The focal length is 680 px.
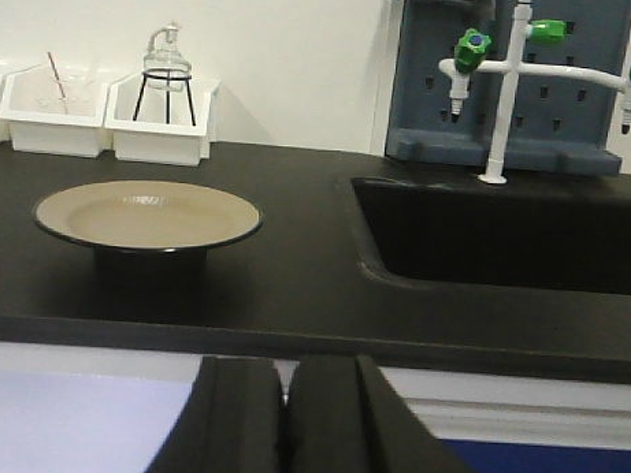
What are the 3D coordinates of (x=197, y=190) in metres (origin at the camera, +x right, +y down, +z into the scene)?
(-0.135, -0.053, 0.771)

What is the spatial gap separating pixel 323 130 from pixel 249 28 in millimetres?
229

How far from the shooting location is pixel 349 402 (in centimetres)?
10.5

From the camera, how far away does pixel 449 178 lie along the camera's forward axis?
114.1cm

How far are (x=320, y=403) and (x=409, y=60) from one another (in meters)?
1.168

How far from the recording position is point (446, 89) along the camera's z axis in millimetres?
1231

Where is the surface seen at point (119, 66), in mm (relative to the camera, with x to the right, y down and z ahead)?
(-355, -310, 1219)

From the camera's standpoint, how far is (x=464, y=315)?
644mm

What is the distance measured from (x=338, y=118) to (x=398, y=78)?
13.1cm

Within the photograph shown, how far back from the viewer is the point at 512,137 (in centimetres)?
126.5

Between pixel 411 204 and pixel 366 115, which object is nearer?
pixel 411 204

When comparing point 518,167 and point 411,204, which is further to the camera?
point 518,167

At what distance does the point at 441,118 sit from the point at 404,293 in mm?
648

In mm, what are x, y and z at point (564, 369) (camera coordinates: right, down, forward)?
(213, 114, 596)

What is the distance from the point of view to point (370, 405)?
10.3 cm

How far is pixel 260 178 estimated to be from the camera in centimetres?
103.3

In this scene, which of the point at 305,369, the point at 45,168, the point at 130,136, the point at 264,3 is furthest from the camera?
the point at 264,3

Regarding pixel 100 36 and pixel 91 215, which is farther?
pixel 100 36

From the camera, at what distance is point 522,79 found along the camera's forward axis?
4.058 ft

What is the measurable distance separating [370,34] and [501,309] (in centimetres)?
71.4

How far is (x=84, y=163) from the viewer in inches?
40.13

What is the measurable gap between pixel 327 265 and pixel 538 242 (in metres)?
0.529

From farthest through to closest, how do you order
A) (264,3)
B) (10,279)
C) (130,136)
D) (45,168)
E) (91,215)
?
(264,3), (130,136), (45,168), (91,215), (10,279)
